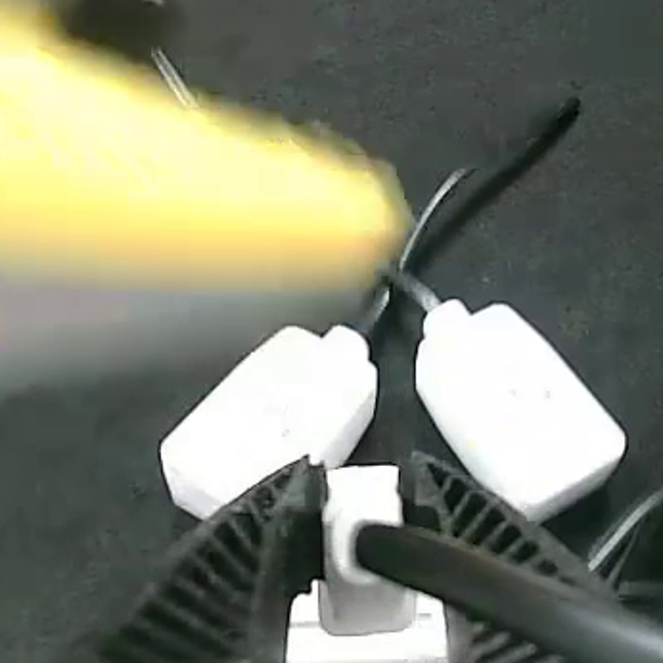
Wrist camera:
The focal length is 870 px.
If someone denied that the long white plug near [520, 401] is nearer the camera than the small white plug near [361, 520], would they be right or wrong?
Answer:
right
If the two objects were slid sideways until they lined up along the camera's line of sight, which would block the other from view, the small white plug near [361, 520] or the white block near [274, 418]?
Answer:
the small white plug
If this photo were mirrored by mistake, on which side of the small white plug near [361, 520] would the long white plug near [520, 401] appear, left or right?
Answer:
left
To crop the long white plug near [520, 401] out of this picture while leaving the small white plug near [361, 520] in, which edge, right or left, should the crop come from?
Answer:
right
